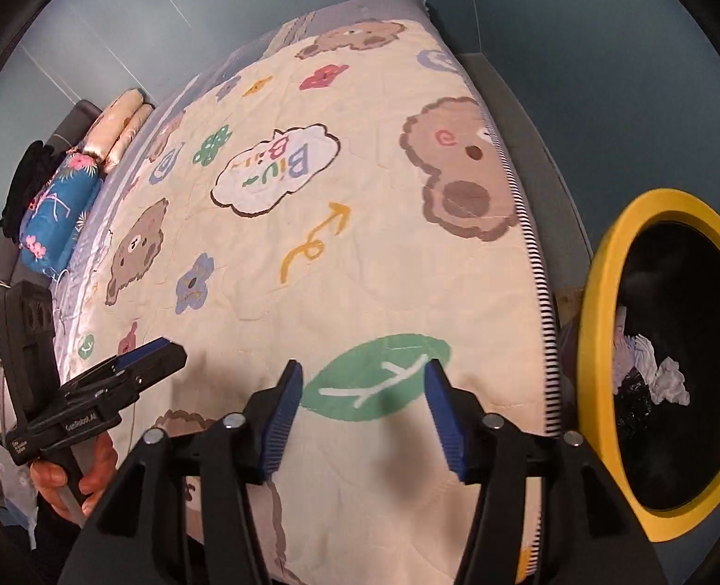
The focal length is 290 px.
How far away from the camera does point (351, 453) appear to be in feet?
0.546

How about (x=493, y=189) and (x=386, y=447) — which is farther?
(x=493, y=189)

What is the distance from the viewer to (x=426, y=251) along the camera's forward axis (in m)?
0.202

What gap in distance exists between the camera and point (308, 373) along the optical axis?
204 mm

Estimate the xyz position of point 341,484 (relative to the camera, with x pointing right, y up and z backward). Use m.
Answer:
(-0.013, -0.127, -0.158)

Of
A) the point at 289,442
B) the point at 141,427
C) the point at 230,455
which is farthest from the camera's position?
the point at 141,427

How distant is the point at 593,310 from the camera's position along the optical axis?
0.123 m

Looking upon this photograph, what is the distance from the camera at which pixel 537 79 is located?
617 millimetres

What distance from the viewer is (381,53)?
1.104ft

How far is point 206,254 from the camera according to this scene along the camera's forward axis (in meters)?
0.314

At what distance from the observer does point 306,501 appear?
0.160m

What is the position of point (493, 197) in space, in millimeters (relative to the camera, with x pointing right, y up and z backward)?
(105, 75, -199)

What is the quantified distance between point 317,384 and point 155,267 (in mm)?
344

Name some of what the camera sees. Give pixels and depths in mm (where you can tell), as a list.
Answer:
- round yellow-rimmed black bin (595,363): 112 mm
- blue floral pillow (61,214)

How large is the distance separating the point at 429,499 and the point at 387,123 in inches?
13.11

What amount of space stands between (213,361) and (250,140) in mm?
319

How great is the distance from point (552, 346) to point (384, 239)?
0.145 meters

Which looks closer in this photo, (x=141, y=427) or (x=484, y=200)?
(x=484, y=200)
